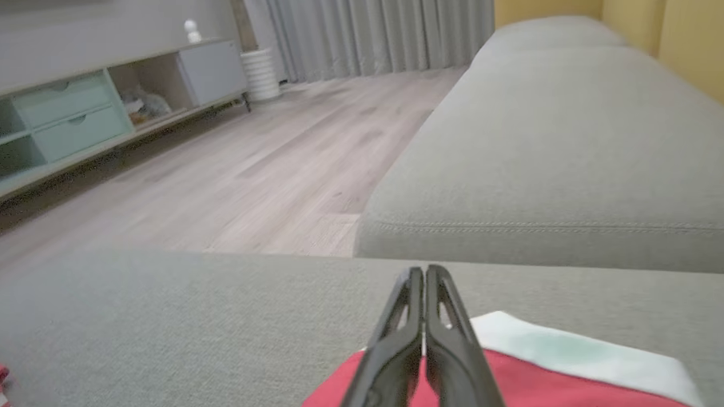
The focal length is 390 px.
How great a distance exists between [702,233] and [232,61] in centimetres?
286.0

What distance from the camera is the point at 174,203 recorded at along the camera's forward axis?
1.653m

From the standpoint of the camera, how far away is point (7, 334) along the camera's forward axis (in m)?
0.352

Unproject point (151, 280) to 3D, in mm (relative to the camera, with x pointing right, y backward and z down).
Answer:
(-195, -391, 73)

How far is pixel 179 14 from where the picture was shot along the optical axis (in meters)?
2.864

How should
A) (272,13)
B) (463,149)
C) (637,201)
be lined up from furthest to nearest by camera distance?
(272,13) → (463,149) → (637,201)

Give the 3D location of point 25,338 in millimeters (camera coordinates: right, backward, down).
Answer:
(-271, -339, 110)

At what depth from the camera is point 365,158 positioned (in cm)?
169.4

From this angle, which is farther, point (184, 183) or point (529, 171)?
point (184, 183)

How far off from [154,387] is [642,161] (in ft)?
1.694

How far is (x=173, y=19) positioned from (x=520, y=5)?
2170 mm

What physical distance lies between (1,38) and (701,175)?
2639mm

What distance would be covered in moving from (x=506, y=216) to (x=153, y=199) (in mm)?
1644

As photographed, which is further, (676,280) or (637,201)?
(637,201)

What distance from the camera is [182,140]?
2.574 meters

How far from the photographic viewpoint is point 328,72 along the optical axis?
3.728m

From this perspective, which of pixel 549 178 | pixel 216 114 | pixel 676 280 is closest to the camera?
pixel 676 280

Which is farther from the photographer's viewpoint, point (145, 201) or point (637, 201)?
point (145, 201)

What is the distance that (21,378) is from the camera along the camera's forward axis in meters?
0.288

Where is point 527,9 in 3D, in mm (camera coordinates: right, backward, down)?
(952, -2282, -1121)

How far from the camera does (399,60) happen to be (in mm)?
3475

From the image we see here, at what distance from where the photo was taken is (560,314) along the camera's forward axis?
0.738ft

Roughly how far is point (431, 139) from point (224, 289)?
425 millimetres
